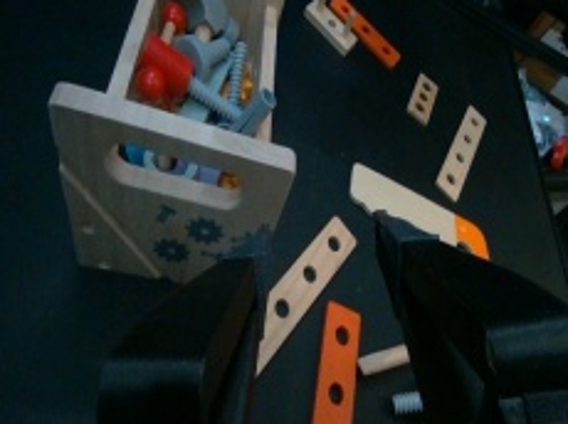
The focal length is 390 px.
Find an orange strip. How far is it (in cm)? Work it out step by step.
Position in the image: (332, 420)
Edges: (317, 394), (354, 398)
Apparent span = √((354 - 317)² + (398 - 394)²) = 37 px
Physical span ≈ 3.1 cm
Depth = focal length · physical span / apparent span = 390 · 3.1 / 37 = 32.7 cm
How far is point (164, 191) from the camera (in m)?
0.236
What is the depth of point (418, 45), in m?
0.591
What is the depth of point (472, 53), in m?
0.646
